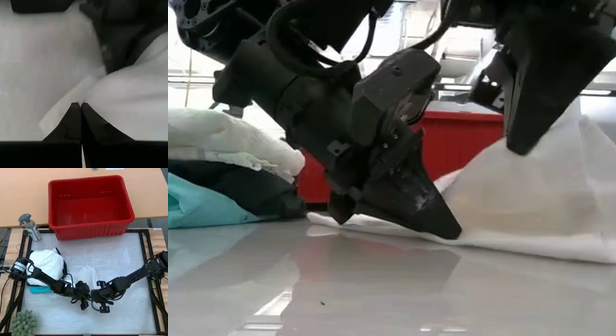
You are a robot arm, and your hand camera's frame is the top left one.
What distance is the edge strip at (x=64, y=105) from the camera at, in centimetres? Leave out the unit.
17.1
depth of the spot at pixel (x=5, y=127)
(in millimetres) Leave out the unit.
171
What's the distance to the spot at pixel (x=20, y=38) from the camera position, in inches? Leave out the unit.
7.0
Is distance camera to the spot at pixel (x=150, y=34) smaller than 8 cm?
No
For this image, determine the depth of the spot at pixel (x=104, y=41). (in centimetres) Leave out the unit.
15.2
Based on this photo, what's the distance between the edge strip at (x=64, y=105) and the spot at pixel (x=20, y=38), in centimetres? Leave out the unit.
9.6
